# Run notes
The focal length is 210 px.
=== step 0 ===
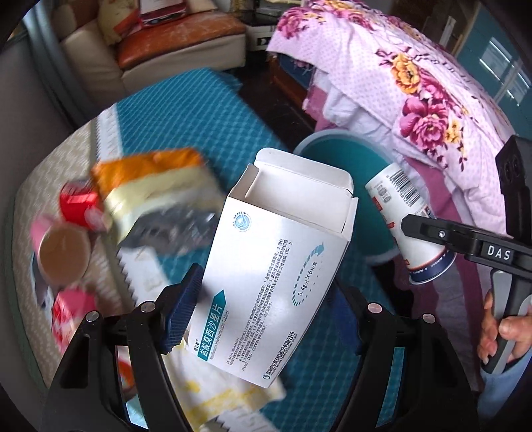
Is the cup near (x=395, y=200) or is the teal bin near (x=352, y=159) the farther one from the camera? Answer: Comparing the cup near (x=395, y=200) with the teal bin near (x=352, y=159), the object at greater depth is the teal bin.
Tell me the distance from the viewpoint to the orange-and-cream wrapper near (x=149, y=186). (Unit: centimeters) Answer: The distance between the lens and the orange-and-cream wrapper near (x=149, y=186) is 14.5cm.
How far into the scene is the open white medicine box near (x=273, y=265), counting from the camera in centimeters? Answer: The estimated depth of the open white medicine box near (x=273, y=265) from the camera is 8.7cm.
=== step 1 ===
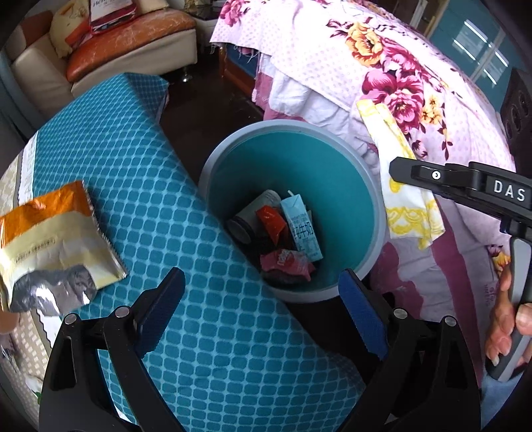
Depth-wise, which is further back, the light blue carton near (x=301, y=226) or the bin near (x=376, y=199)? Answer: Of the light blue carton near (x=301, y=226) and the bin near (x=376, y=199), the more remote from the camera is the light blue carton.
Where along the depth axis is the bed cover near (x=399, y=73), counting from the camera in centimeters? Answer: The camera sees the bed cover near (x=399, y=73) at a depth of 20.1cm.
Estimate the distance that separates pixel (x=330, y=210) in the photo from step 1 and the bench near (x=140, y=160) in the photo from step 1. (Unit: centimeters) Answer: As the crow flies, pixel (x=330, y=210) in the photo from step 1 to the bench near (x=140, y=160) in the photo from step 1 is 31.6cm.
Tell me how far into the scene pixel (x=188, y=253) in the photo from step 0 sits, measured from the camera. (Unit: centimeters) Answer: Measured from the camera, pixel (x=188, y=253) in the photo from step 0 is 18.7cm away.
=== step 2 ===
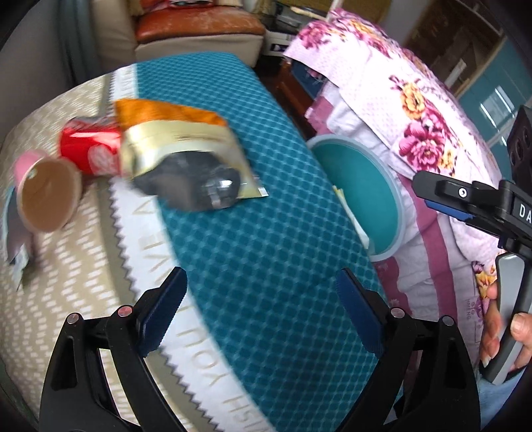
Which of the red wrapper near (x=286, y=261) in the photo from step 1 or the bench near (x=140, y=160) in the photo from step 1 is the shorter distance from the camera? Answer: Comparing how far the red wrapper near (x=286, y=261) in the photo from step 1 and the bench near (x=140, y=160) in the photo from step 1 are from the camera, the nearer is the bench.
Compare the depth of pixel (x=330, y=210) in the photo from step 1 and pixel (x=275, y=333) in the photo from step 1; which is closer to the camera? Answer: In the comparison between pixel (x=330, y=210) in the photo from step 1 and pixel (x=275, y=333) in the photo from step 1, the closer to the camera is pixel (x=275, y=333) in the photo from step 1.
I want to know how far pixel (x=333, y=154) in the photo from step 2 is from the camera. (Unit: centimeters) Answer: Pixel (x=333, y=154) in the photo from step 2 has a depth from the camera of 37.0cm.
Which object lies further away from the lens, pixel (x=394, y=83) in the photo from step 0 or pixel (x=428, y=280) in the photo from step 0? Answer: Of pixel (x=394, y=83) in the photo from step 0 and pixel (x=428, y=280) in the photo from step 0, the more remote from the camera is pixel (x=394, y=83) in the photo from step 0.
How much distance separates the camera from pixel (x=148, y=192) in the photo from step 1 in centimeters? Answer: The distance from the camera to pixel (x=148, y=192) in the photo from step 1 is 15.2cm.
